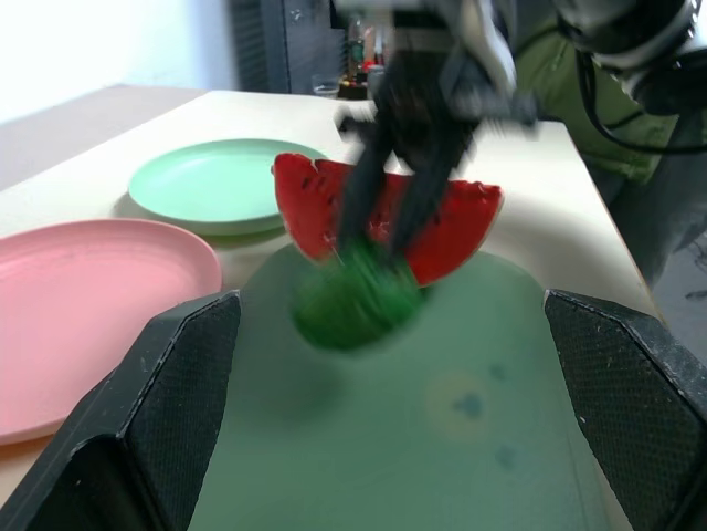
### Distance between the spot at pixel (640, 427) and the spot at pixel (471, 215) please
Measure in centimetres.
19

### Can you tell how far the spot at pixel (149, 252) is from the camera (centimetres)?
34

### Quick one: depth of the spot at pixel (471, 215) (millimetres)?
251

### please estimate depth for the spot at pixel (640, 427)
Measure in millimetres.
67

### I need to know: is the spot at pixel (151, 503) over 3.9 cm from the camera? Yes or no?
yes

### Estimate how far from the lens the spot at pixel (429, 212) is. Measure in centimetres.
19

